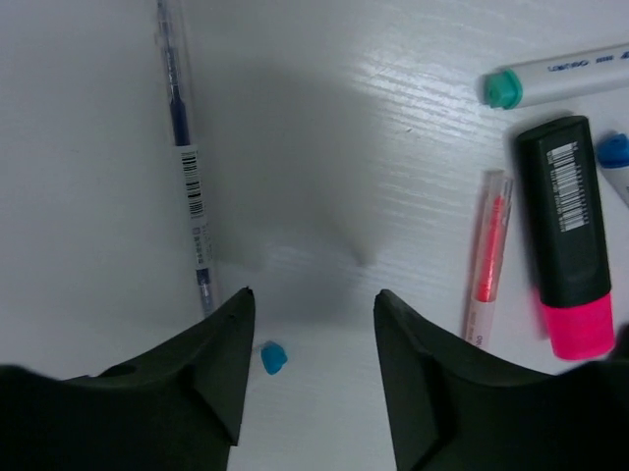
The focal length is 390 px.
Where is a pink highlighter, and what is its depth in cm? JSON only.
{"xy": [569, 236], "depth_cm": 14.3}
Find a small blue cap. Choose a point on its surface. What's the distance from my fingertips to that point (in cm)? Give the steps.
Where the fingertips would meet: pixel (314, 296), depth ≈ 14.9 cm
Small blue cap: pixel (273, 358), depth ≈ 17.6 cm
Ahead = object depth - fingertip depth = 17.6 - 14.9 = 2.7 cm
Right of the fingertips ≈ -1.9 cm
Down from the fingertips ≈ 3.2 cm
Straight-line distance = √(ahead² + right² + down²) = √(2.7² + (-1.9)² + 3.2²) = 4.6 cm
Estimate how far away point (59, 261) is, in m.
0.157
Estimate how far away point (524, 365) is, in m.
0.189
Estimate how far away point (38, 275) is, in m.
0.159
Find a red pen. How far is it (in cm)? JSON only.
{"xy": [488, 255], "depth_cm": 15.6}
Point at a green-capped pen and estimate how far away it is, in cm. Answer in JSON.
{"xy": [560, 79], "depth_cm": 12.5}
